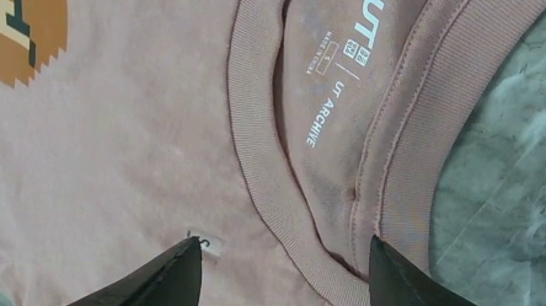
Query: Give the along-axis distance from the fingertip plane to the t-shirt seen at <250, 75>. No need to be exact.
Result: ~71 mm
Query: left or right for the t-shirt seen at <250, 75>
Result: left
